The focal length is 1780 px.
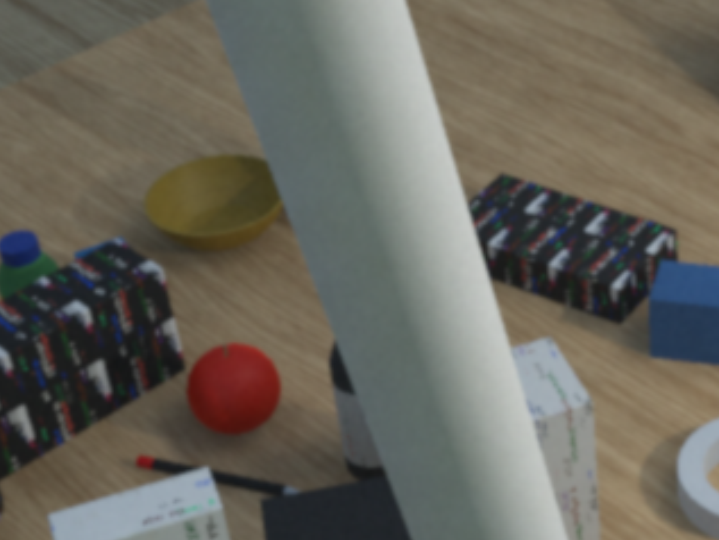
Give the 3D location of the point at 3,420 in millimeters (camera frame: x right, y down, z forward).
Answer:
(-250, 107, 1305)

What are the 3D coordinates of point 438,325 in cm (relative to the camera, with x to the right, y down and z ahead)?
(3.0, 2.1, 67.9)

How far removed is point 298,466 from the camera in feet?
4.260

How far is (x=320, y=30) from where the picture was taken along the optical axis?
1.971ft

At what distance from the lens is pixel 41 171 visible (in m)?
1.657

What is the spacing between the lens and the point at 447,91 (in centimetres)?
169.1

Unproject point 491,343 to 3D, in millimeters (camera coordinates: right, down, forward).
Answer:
(52, 29, 703)

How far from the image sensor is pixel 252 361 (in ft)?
4.289

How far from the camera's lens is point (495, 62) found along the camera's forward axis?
1726 millimetres

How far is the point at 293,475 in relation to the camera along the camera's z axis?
1291 millimetres

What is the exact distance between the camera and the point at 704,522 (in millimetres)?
1187

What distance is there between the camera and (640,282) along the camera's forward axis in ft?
4.550
